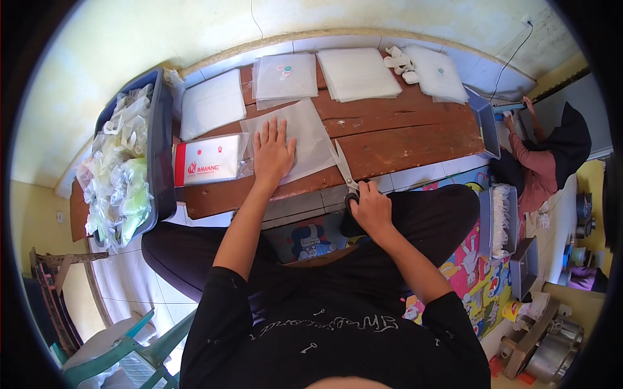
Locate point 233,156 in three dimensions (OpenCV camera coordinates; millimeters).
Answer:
(-205, -116, 464)

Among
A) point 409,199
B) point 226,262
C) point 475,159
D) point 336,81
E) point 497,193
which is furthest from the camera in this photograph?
point 475,159

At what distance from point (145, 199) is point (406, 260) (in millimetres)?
565

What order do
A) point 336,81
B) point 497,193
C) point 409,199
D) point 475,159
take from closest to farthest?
point 336,81, point 409,199, point 497,193, point 475,159

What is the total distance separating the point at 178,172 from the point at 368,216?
0.51 m

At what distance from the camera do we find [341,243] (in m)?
0.75

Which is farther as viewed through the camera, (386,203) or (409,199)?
(409,199)

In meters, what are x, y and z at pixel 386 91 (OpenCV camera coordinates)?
(0.207, -0.320, 0.484)

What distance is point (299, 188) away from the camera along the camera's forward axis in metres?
0.47

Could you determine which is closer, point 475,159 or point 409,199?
point 409,199

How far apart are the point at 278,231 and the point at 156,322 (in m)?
0.98

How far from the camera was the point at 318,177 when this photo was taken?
476 millimetres

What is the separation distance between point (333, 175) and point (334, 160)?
0.122 feet

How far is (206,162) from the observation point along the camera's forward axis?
46.1 cm

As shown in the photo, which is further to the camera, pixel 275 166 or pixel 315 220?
pixel 315 220

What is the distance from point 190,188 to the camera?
46.1cm

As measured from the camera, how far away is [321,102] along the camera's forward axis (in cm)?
48.8

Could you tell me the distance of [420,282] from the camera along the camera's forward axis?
1.137 ft

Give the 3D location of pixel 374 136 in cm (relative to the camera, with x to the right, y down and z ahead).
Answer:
(15.8, -17.4, 48.7)

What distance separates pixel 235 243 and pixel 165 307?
2.867 ft

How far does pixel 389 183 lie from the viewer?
0.79 metres

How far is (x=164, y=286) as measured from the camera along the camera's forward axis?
0.72m

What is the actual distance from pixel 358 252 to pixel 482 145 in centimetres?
58.7
